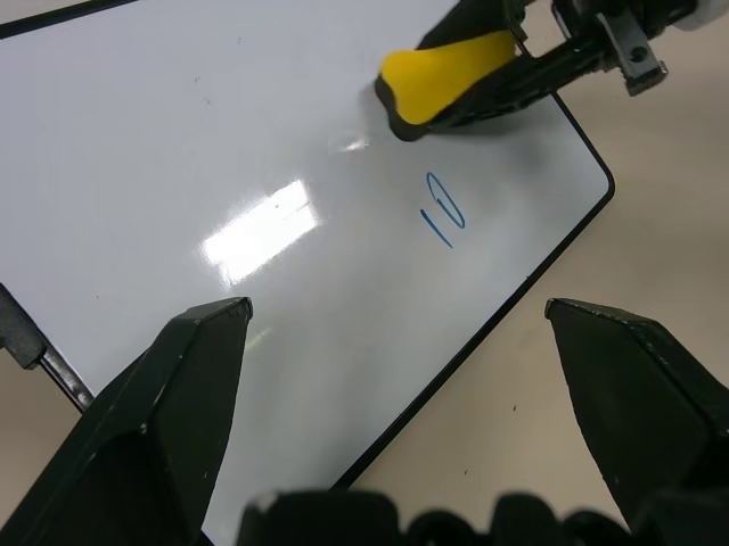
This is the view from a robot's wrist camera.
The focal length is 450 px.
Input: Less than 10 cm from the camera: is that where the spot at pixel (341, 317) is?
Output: No
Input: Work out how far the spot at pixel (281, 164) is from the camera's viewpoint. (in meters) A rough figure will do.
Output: I'd say 0.19 m.
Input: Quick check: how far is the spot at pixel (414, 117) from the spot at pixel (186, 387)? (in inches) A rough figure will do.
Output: 7 in
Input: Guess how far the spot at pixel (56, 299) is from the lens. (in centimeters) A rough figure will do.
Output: Maybe 14 cm.
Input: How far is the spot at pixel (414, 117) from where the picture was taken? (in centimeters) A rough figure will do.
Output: Looks like 20 cm.
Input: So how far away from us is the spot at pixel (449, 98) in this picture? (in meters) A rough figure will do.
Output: 0.20 m.
